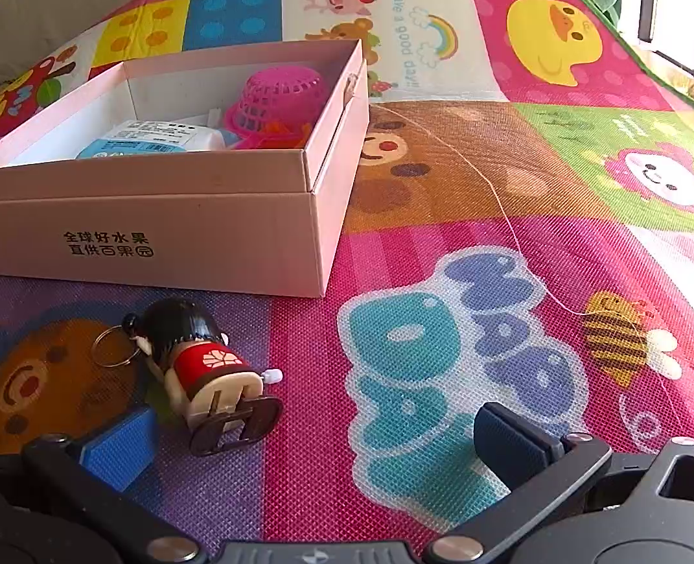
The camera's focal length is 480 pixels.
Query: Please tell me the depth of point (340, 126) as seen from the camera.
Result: 0.224 m
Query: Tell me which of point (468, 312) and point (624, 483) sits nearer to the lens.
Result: Point (624, 483)
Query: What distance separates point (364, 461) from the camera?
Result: 0.149 m
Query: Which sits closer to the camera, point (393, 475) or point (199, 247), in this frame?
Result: Point (393, 475)
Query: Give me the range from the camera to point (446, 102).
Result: 0.393 m
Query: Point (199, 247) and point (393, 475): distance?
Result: 0.120 m
